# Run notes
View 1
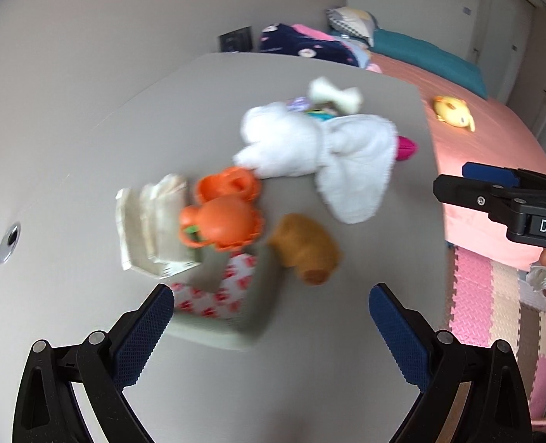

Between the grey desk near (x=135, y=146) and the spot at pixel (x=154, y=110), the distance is 9.2 centimeters.
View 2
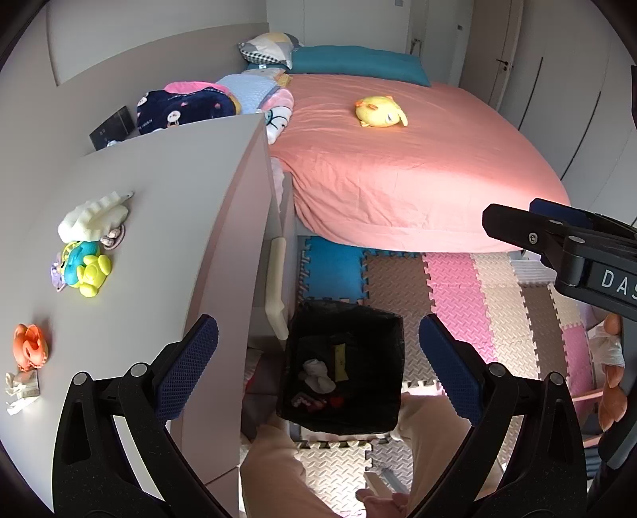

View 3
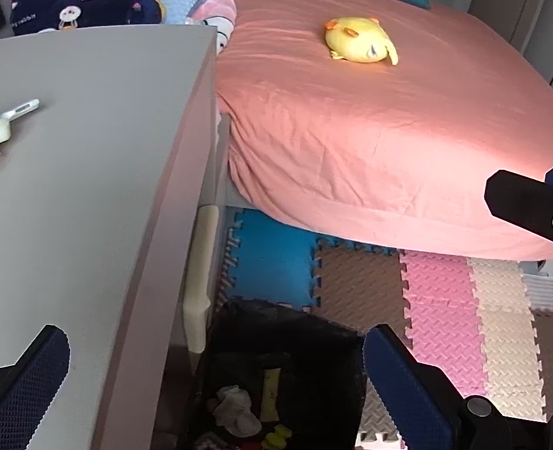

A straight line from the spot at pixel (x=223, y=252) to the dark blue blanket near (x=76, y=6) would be 77.1 centimeters long.
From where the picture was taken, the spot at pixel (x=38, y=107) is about 25.5 centimeters away.
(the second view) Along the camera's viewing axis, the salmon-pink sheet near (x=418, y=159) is 77.4 centimeters out.
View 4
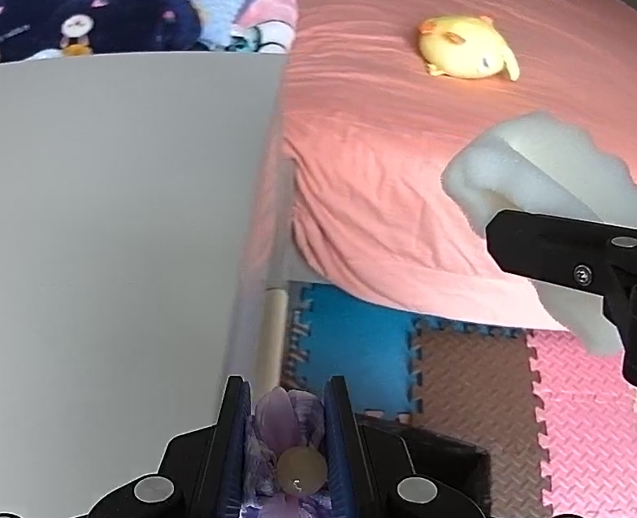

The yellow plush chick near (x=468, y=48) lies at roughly 95.4 centimeters from the camera.
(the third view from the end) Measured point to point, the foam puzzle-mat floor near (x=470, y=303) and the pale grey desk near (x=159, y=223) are 114.6 centimeters apart.
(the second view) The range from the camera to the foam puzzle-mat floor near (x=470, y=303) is 95.0 centimeters.
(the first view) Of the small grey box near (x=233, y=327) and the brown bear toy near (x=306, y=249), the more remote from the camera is the brown bear toy.
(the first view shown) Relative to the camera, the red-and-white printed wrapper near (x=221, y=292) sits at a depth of 13.2 centimeters.
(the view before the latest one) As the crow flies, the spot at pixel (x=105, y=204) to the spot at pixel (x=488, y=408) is 21.3 centimeters.
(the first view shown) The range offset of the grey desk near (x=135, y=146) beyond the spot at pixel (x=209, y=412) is 14.6 centimeters.
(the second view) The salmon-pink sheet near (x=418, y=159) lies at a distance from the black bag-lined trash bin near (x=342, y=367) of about 76.8 centimeters.
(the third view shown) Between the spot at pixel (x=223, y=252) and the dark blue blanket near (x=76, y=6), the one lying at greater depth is the spot at pixel (x=223, y=252).
